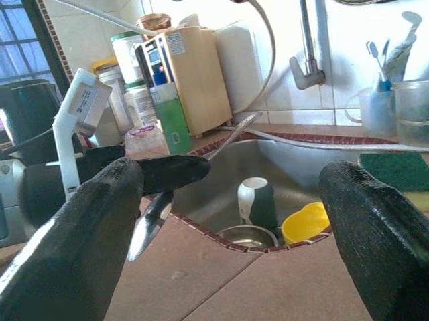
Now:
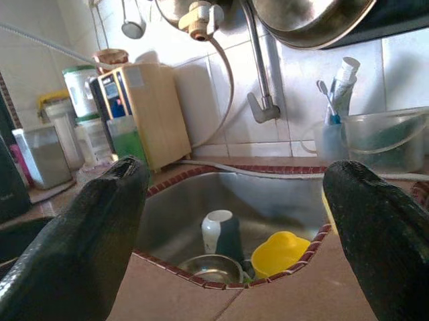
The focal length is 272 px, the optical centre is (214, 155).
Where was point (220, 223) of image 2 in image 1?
[254, 189]
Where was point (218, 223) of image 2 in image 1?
[252, 189]
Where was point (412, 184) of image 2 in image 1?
out of view
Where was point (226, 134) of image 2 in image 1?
[267, 101]
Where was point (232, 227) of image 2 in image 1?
[267, 194]
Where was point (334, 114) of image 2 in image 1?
[384, 80]
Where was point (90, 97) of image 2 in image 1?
[136, 64]
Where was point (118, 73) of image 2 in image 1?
[160, 39]
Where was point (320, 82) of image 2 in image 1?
[370, 44]
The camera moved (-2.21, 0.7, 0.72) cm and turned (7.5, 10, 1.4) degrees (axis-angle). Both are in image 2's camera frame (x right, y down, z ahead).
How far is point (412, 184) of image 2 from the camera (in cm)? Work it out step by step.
Match in image 1: out of view, so can't triangulate
Depth by eye ≈ 36.7 cm
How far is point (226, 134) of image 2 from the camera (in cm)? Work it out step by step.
Match in image 1: (267, 101)
Lens distortion: small
Without the rotation = (267, 101) rotated by (-7.5, -10, -1.4) degrees = (217, 137)
Shift in x = 217 - 226 = -9 px, too small to triangulate
Depth by eye ≈ 73.5 cm
